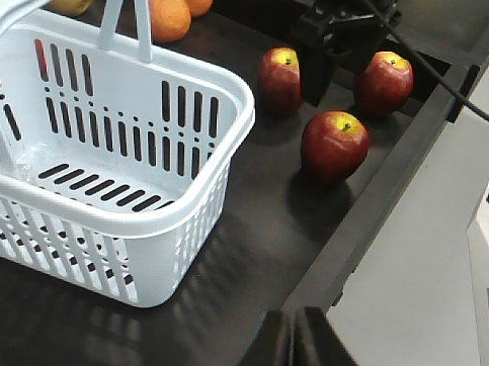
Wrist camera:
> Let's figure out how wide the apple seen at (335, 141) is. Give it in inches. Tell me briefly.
roughly 3.2 inches
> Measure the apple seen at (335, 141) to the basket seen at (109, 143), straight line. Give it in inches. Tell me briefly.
I get 9.6 inches.
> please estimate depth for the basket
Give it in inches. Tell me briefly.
The camera is 21.2 inches from the basket.
